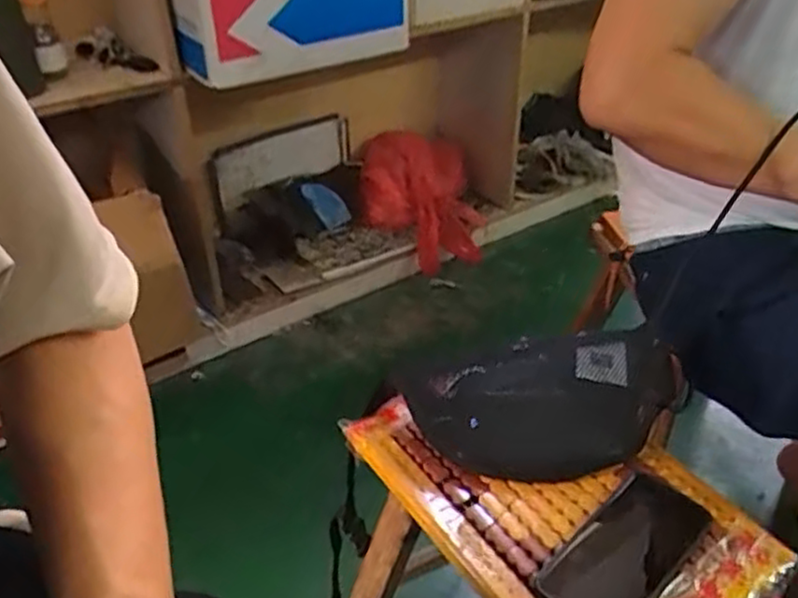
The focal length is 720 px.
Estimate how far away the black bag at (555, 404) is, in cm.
73.4
